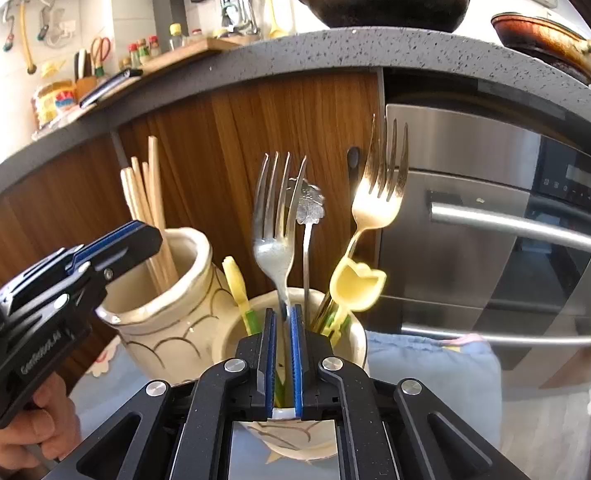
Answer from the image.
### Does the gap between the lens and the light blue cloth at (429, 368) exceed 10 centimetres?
yes

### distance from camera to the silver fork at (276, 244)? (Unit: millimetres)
133

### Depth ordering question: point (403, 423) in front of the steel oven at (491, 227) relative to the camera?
yes

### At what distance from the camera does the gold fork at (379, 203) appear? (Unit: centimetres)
12.7

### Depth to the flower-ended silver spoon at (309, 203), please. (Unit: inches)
5.6

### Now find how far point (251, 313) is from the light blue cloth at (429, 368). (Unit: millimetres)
181

